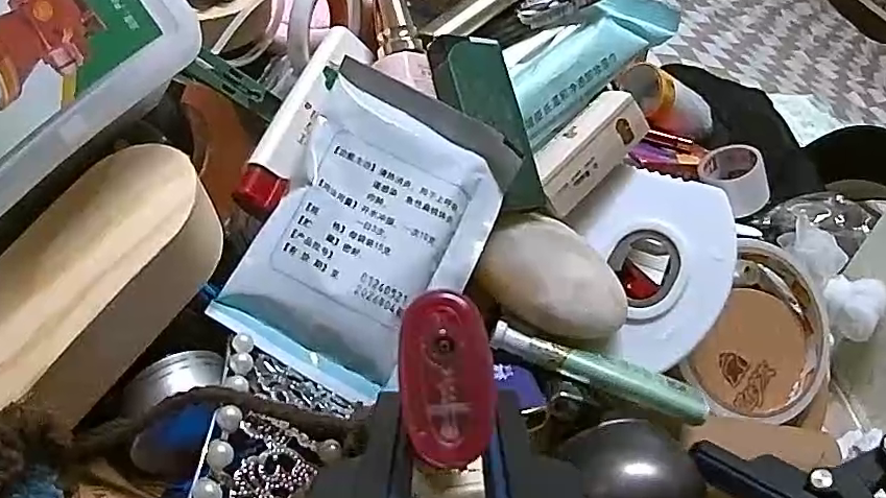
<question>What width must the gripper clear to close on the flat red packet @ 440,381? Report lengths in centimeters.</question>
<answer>Approximately 1.5cm.</answer>
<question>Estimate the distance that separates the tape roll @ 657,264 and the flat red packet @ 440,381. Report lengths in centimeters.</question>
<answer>Roughly 16.8cm in a straight line.</answer>
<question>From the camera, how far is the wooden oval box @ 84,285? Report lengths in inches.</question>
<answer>Maybe 5.4in.</answer>
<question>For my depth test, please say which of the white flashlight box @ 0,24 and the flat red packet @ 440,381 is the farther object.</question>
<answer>I think the white flashlight box.</answer>
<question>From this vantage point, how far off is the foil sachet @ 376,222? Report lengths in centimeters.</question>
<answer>Estimated at 19.3cm.</answer>
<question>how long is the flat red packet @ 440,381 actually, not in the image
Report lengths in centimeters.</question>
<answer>around 2.8cm</answer>
